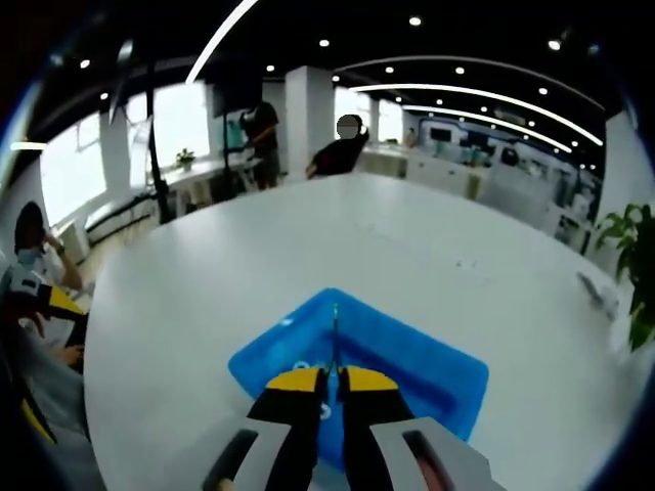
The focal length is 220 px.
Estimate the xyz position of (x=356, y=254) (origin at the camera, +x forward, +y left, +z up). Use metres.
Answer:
(0.369, -0.045, 0.011)

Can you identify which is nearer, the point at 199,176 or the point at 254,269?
the point at 254,269

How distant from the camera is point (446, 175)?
80.88 inches

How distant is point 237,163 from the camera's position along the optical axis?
1817 mm

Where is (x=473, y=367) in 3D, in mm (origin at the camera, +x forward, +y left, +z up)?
(131, -115, -86)

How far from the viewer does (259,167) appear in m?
2.192

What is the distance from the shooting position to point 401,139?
16.764ft

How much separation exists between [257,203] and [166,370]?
551 mm

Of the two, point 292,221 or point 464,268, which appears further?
point 292,221

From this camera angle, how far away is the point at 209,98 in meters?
2.643

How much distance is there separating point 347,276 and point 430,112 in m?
6.189

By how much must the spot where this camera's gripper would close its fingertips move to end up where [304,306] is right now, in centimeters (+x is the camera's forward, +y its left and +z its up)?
(6.8, 2.8, 2.0)

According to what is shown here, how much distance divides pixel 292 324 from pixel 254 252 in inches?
9.18

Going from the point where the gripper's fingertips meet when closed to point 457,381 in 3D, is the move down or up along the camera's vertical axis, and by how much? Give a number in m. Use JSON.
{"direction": "down", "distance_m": 0.041}

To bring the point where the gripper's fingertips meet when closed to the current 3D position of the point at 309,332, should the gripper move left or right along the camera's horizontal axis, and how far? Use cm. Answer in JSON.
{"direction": "left", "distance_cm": 2.4}

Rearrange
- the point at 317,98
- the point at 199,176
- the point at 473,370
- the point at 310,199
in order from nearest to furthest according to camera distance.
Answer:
the point at 473,370 < the point at 310,199 < the point at 199,176 < the point at 317,98

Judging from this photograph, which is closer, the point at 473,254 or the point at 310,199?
the point at 473,254

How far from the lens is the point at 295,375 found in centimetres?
8.8

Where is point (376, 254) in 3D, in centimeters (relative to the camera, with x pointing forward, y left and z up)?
(36.9, -7.9, 1.1)

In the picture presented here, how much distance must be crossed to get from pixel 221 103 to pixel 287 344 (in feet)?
6.002

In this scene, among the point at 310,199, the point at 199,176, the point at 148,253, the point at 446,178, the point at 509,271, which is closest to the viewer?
the point at 509,271

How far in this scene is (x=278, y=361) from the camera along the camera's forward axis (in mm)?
179

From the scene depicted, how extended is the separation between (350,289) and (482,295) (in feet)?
0.684

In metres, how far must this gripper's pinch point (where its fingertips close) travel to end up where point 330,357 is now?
0.082

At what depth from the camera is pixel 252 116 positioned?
73.85 inches

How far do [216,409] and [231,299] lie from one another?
0.512 feet

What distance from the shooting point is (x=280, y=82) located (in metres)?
3.254
